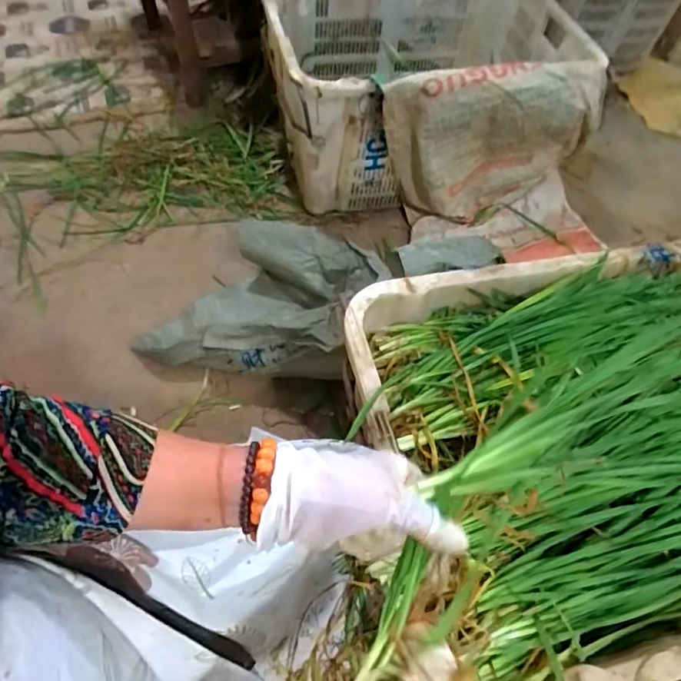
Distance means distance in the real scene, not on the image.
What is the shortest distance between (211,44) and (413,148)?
2.554 feet

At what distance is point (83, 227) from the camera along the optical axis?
124.7cm

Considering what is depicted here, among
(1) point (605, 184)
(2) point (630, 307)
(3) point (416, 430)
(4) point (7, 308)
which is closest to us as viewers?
(3) point (416, 430)

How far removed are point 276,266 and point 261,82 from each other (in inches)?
26.03

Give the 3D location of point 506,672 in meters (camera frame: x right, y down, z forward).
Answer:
(0.139, 0.277, 0.433)

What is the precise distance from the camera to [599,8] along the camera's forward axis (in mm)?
1632

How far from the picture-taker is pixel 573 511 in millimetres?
521

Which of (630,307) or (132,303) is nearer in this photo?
(630,307)

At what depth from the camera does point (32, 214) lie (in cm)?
128.8

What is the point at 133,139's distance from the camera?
146.1cm

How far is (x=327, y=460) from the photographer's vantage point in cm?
32.2

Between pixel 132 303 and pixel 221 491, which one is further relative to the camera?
pixel 132 303

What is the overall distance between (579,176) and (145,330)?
1.290m

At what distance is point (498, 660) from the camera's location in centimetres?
43.5

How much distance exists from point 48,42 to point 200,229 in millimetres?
1185

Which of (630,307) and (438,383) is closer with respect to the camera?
(438,383)

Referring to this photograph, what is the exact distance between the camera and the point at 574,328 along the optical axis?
0.670 m

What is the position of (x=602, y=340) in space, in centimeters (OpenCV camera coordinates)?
(33.7, 0.0, 66.5)

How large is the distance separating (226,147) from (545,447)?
1344 millimetres

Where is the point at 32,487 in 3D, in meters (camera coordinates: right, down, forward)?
(-0.162, 0.078, 0.273)

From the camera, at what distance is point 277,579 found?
422 millimetres

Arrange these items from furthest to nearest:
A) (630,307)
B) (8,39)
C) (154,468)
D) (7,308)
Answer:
(8,39), (7,308), (630,307), (154,468)

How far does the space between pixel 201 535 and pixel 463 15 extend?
61.74 inches
